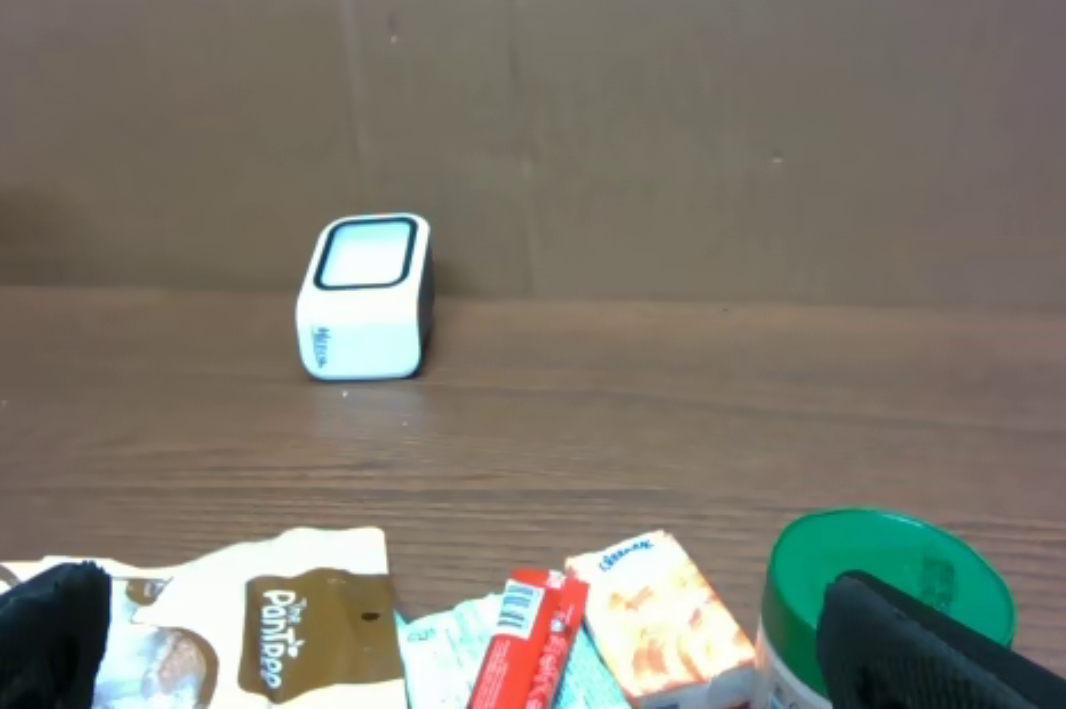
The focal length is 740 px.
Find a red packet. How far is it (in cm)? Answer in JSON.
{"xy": [543, 609], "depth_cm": 29.0}
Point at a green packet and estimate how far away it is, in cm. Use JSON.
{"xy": [440, 641], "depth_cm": 29.5}
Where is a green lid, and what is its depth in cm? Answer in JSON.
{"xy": [881, 543], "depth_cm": 23.2}
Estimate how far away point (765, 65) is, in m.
0.523
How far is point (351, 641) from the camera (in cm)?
29.9
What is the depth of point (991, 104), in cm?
49.2
